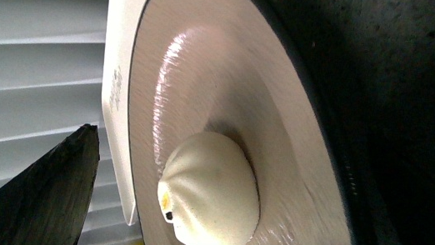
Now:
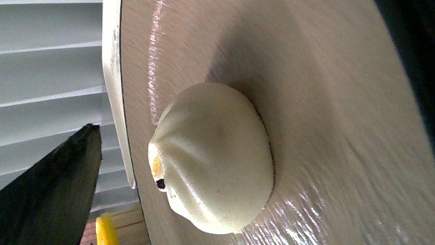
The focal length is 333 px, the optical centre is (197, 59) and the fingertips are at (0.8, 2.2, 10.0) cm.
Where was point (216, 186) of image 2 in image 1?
[213, 217]
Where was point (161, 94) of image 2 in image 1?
[164, 137]
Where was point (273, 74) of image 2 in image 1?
[258, 128]
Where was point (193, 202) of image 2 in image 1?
[195, 231]
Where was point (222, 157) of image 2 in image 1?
[218, 194]
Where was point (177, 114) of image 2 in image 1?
[182, 158]
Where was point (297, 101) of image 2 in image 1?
[275, 151]
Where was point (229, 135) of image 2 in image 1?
[224, 176]
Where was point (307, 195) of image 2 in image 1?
[284, 224]
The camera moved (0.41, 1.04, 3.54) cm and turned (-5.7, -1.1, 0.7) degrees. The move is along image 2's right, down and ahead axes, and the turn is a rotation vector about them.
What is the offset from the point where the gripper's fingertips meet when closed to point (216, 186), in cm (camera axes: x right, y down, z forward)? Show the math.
Match in image 1: (213, 217)
Lens distortion: small
With the camera's turn undone = (213, 217) rotated by (5.7, 1.1, -0.7) degrees = (220, 178)
Parallax in y = 178 − 186 = -8 px, too small to triangulate
Depth by eye ≈ 11.0 cm
Right of the camera = (x − centre x) × depth ÷ focal length = (216 − 197) × 11.0 ÷ 333 = 0.6 cm
Down from the camera = (y − centre y) × depth ÷ focal length = (186 − 59) × 11.0 ÷ 333 = 4.2 cm
Offset = (right, down, depth) − fingertips = (0.6, 4.2, 11.0) − (0.8, 2.2, 10.0) = (-0.2, 2.0, 1.0) cm
Would closing now pinch that exact spot? no
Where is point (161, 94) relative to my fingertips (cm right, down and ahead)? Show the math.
Match in image 1: (164, 137)
Lens distortion: small
With the camera's turn undone = (164, 137) rotated by (5.7, 1.1, -0.7) degrees = (172, 103)
Parallax in x = 172 − 161 = 11 px
Pixels from centre = 172 − 197 = -25 px
Depth = (focal length × move right − pixels from centre × move ahead) ÷ parallax = (333 × 0.41 − (-25) × 3.54) ÷ 11 = (136.53 − (-88.5)) ÷ 11 = 225.03 ÷ 11 = 20.5 cm
Right of the camera = (x − centre x) × depth ÷ focal length = (161 − 197) × 20.5 ÷ 333 = -2.2 cm
Down from the camera = (y − centre y) × depth ÷ focal length = (94 − 59) × 20.5 ÷ 333 = 2.2 cm
Offset = (right, down, depth) − fingertips = (-2.2, 2.2, 20.5) − (0.8, 2.2, 10.0) = (-3.0, 0.0, 10.5) cm
Would closing now pinch that exact spot? no
